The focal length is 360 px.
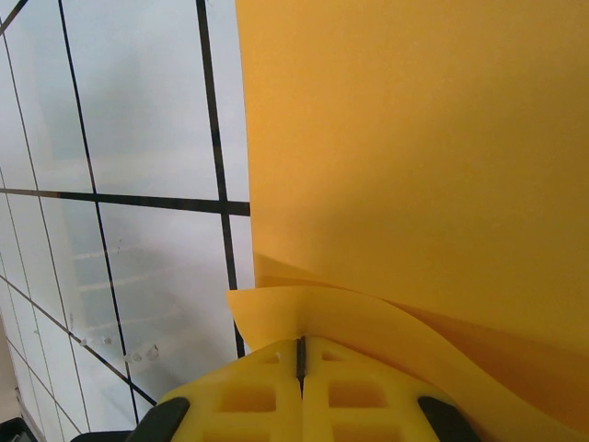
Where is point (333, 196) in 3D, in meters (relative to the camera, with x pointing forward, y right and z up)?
(0.079, 0.009, 0.006)

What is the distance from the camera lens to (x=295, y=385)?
6.7 cm

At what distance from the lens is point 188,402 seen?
0.06 metres

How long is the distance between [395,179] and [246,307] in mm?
51

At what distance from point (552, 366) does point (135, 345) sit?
173mm

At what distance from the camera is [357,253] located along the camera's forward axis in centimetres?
7.8

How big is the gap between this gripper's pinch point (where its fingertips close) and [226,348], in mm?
39

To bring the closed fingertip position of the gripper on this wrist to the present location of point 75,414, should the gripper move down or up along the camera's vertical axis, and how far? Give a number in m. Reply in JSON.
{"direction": "down", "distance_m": 0.125}

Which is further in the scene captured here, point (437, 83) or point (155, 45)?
point (155, 45)

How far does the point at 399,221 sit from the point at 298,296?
31 mm

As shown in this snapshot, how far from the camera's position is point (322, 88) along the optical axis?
0.08m

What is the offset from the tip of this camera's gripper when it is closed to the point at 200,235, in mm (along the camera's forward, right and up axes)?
(26, -33, 31)

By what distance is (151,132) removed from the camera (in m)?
0.13

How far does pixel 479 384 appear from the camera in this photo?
62 millimetres

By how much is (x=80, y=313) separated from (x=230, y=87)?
0.663ft

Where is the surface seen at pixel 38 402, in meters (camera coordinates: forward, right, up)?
(0.424, -0.301, -0.209)

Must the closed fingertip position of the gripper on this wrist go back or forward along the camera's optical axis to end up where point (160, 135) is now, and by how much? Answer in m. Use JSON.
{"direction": "forward", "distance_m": 0.030}

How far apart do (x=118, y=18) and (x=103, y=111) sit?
0.04 metres

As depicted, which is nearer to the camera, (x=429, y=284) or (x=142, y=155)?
(x=429, y=284)

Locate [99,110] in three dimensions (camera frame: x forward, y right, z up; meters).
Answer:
(0.151, -0.081, 0.048)

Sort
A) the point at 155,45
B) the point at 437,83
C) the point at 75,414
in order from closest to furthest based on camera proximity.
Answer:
the point at 437,83
the point at 155,45
the point at 75,414

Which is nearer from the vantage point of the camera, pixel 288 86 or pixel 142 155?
pixel 288 86

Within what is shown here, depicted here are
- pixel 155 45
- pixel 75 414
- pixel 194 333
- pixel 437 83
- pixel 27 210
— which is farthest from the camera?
pixel 75 414

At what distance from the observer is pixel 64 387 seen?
1.011 feet

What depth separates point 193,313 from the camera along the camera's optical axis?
0.13m

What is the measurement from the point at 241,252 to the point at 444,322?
0.06m

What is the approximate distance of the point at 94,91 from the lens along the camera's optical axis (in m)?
0.15
